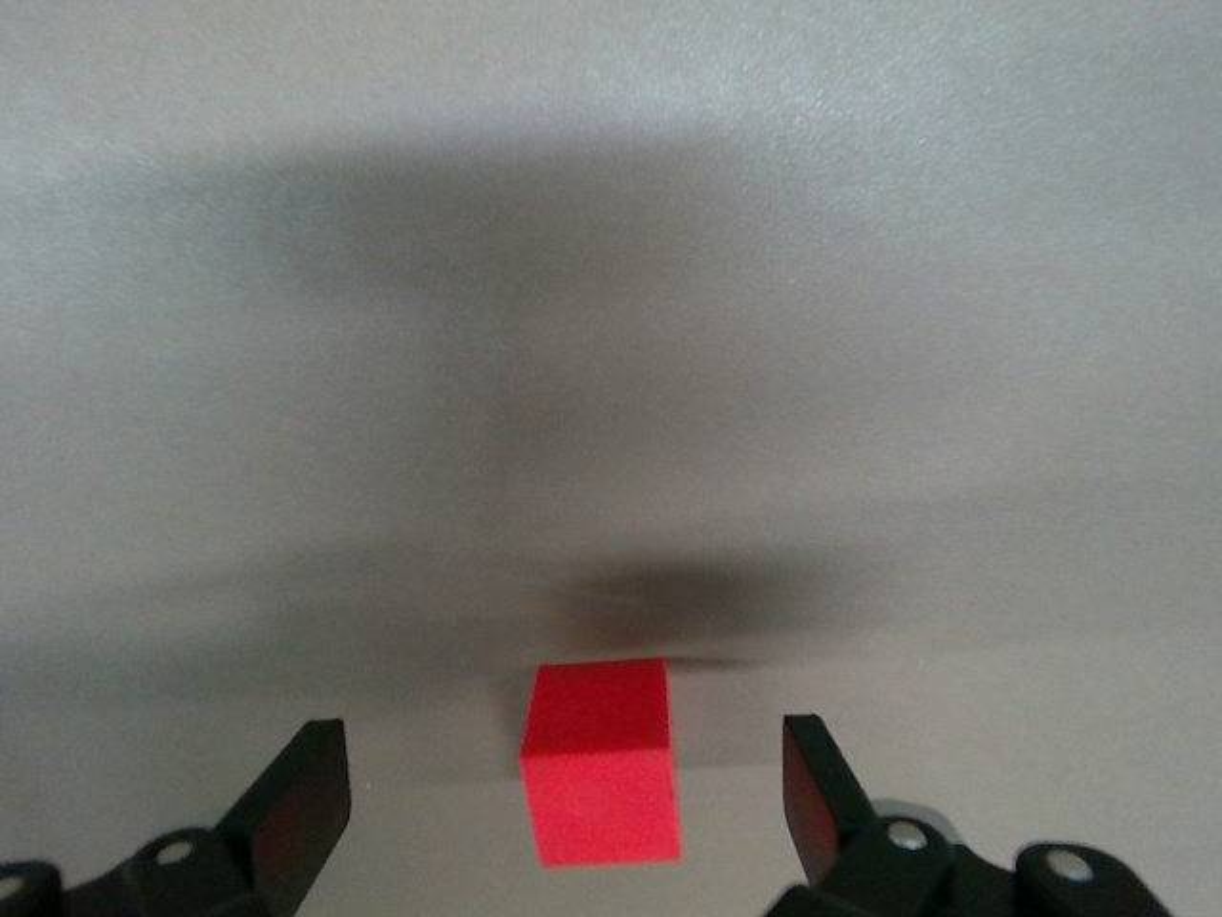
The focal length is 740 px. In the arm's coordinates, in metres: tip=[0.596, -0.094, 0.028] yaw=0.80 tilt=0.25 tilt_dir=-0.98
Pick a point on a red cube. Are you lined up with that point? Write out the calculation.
Red cube: at (596, 759)
Where the gripper would land: (579, 643)
Error right in the image ≈ 0.006 m
Error up in the image ≈ -0.010 m
Image right, in the arm's axes = (cos(yaw), sin(yaw)) = (cos(0.80), sin(0.80)) = (0.697, 0.717)
Image up, in the arm's axes = (-sin(yaw), cos(yaw)) = (-0.717, 0.697)
Move = error right × image right + error up × image up = 0.006 × (0.697, 0.717) + (-0.010) × (-0.717, 0.697) = (0.011, -0.003) m
Goal = tip + move = (0.596, -0.094) + (0.011, -0.003) = (0.607, -0.097) m
Length of the move = √(0.011² + (-0.003)²) = 0.011 m
Lined up (within 0.02 m)? 0.011 < 0.02, so yes
